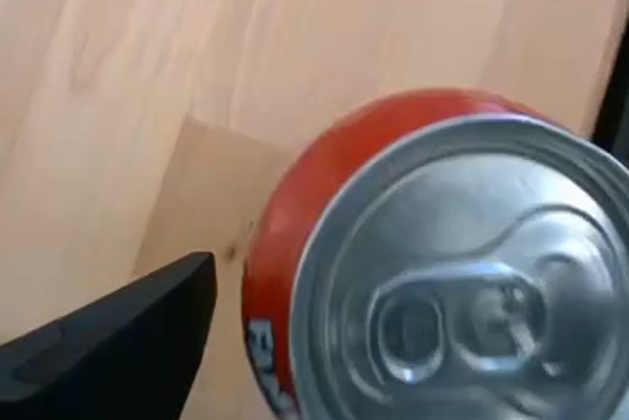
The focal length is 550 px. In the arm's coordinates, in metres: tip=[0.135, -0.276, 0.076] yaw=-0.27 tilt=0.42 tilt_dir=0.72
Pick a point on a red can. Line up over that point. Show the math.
Red can: pixel (463, 327)
Going straight down, the gripper lands at: (407, 275)
Error right in the picture: about -0.003 m
Error up in the picture: about -0.002 m
Picture right, in the arm's axes = (cos(yaw), sin(yaw)) = (cos(-0.27), sin(-0.27)) = (0.964, -0.267)
Picture up, in the arm's axes = (-sin(yaw), cos(yaw)) = (0.267, 0.964)
Move = error right * picture right + error up * picture up = -0.003 * (0.964, -0.267) + (-0.002) * (0.267, 0.964) = (-0.003, -0.001) m
Goal = tip + move = (0.135, -0.276) + (-0.003, -0.001) = (0.132, -0.277) m
Length of the move = sqrt((-0.003)^2 + (-0.001)^2) = 0.003 m
Lined up already (within 0.02 m)? 0.003 < 0.02, so yes
